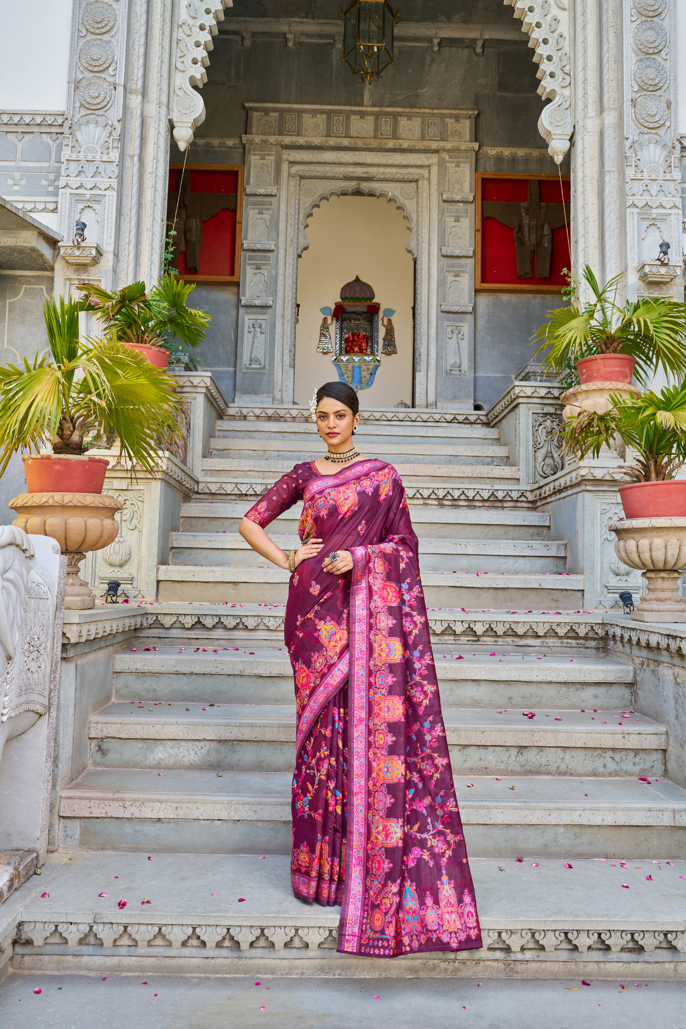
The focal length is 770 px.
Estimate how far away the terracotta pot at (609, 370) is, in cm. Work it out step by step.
Opposite edges: (575, 363), (635, 363)
True size: about 35.9 cm
Size in pixels = 635 - 575 = 60 px
Depth = focal length * true size / size in pixels = 770 * 35.9 / 60 = 460.7 cm
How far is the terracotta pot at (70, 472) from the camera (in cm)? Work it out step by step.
Opposite edges: (25, 472), (105, 474)
True size: about 32.6 cm
Size in pixels = sqrt((105 - 25)^2 + (474 - 472)^2) = 80 px
Depth = focal length * true size / size in pixels = 770 * 32.6 / 80 = 313.8 cm
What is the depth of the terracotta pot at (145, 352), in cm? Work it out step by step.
Opposite edges: (121, 343), (169, 359)
True size: about 30.3 cm
Size in pixels = sqrt((169 - 121)^2 + (359 - 343)^2) = 51 px
Depth = focal length * true size / size in pixels = 770 * 30.3 / 51 = 457.5 cm
